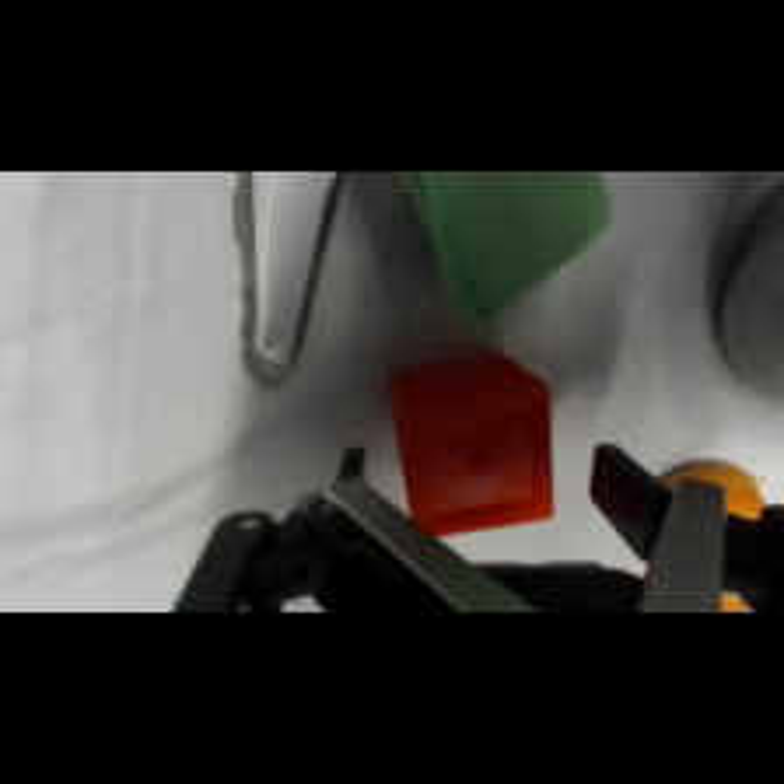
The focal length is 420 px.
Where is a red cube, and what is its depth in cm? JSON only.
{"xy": [470, 439], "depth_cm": 15.6}
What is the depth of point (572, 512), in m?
0.23
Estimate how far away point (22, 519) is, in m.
0.20
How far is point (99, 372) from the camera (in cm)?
18.6
